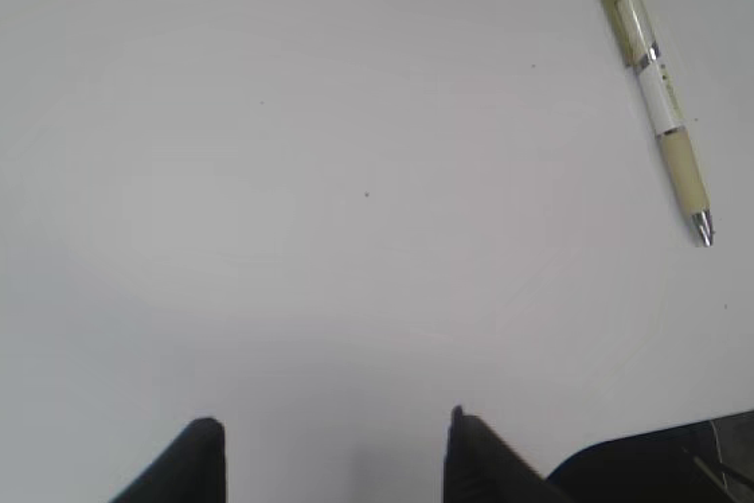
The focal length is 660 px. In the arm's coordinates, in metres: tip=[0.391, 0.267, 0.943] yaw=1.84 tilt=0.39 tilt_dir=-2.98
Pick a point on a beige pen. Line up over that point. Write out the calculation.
Beige pen: pixel (633, 30)
Going straight down, the gripper lands at: (313, 369)
Error right in the image ≈ 0.143 m
Error up in the image ≈ 0.154 m
Image right, in the arm's axes = (cos(yaw), sin(yaw)) = (cos(1.84), sin(1.84)) = (-0.266, 0.964)
Image up, in the arm's axes = (-sin(yaw), cos(yaw)) = (-0.964, -0.266)
Move = error right × image right + error up × image up = 0.143 × (-0.266, 0.964) + 0.154 × (-0.964, -0.266) = (-0.186, 0.097) m
Goal = tip + move = (0.391, 0.267) + (-0.186, 0.097) = (0.205, 0.364) m
Distance to move = √((-0.186)² + 0.097²) = 0.210 m
Already lined up (within 0.02 m)? 0.210 ≥ 0.02, so no
